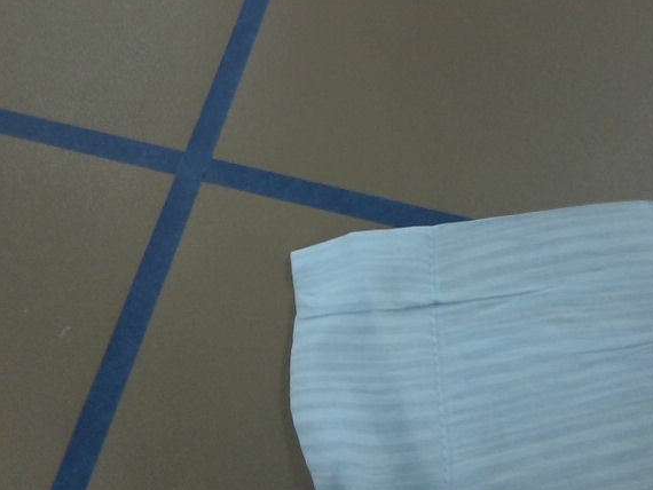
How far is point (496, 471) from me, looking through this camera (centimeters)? That's 15.6 cm.
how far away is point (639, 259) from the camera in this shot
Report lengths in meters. It's 0.182 m away.
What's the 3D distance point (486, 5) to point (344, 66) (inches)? I get 2.7 in.
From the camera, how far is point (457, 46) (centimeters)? The camera is 21.4 cm from point (457, 46).
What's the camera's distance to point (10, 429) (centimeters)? About 16.0 cm from the camera.
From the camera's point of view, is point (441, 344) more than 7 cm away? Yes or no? yes
